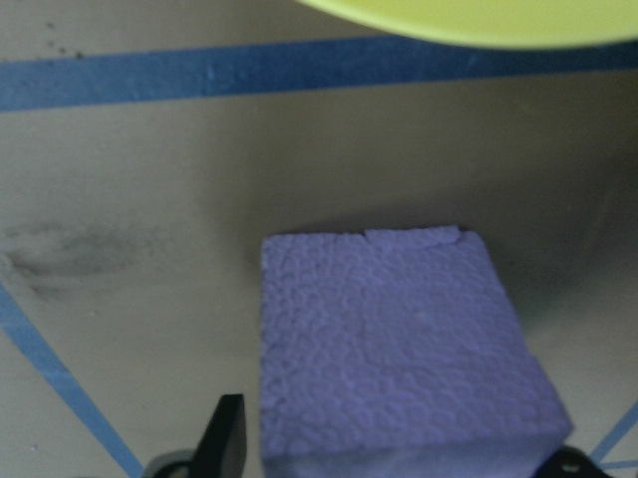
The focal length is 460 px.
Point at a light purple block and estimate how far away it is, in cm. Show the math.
Pixel: (399, 340)
Edges: (261, 352), (529, 352)
Span in pixels = 529 - 261 = 268 px
Real span ≈ 5.6 cm
Distance from the camera = focal length · real span / span in pixels = 460 · 5.6 / 268 = 9.6 cm
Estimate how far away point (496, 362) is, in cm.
9.4
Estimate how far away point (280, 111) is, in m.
0.099
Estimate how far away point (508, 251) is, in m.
0.134
